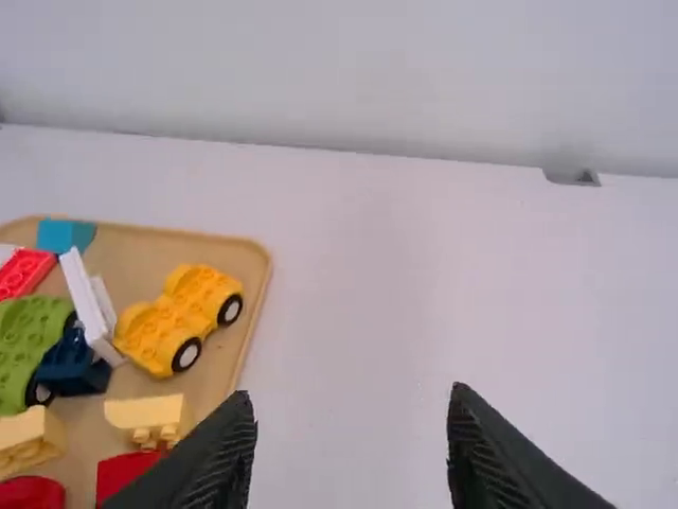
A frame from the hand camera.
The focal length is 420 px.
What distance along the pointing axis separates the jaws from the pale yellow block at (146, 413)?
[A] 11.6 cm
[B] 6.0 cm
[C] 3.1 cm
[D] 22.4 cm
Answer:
A
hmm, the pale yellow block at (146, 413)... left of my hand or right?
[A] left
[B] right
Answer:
A
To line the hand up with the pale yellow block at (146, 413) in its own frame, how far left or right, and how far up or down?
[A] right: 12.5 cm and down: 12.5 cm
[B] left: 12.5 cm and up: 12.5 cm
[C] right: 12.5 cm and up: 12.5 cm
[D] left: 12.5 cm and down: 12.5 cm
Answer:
D
